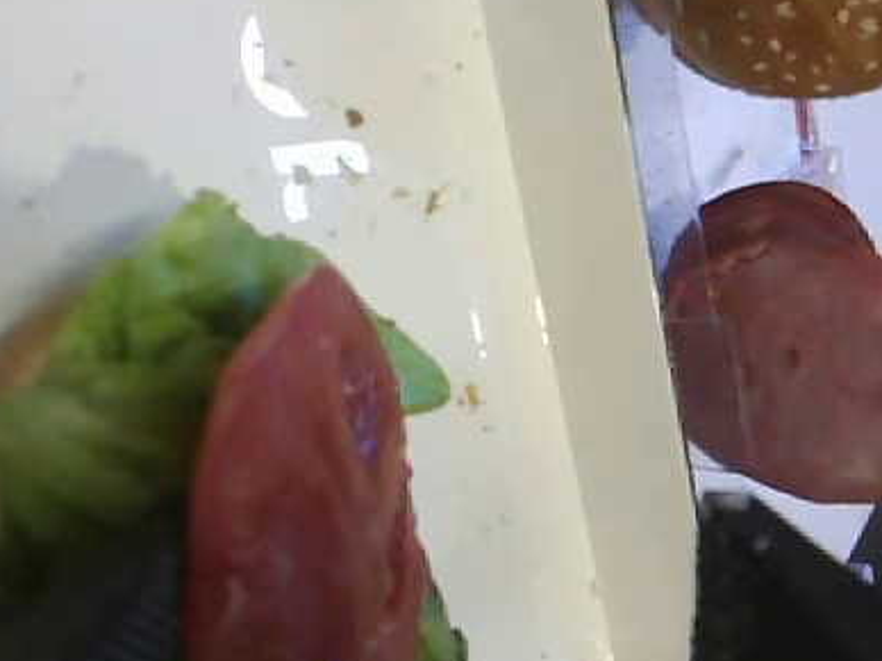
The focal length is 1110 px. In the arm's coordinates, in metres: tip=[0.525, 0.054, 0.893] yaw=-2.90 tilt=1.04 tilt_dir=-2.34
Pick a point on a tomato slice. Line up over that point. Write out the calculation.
Tomato slice: at (305, 641)
Going straight down, the gripper lands at: (370, 563)
Offset right in the image ≈ -0.013 m
Offset up in the image ≈ -0.006 m
Image right, in the arm's axes = (cos(yaw), sin(yaw)) = (cos(-2.90), sin(-2.90)) = (-0.971, -0.239)
Image up, in the arm's axes = (-sin(yaw), cos(yaw)) = (0.239, -0.971)
Move = offset right × image right + offset up × image up = -0.013 × (-0.971, -0.239) + (-0.006) × (0.239, -0.971) = (0.011, 0.009) m
Target = tip + move = (0.525, 0.054) + (0.011, 0.009) = (0.536, 0.063) m
Distance to move = √(0.011² + 0.009²) = 0.014 m
Already lined up (within 0.02 m)? 0.014 < 0.02, so yes
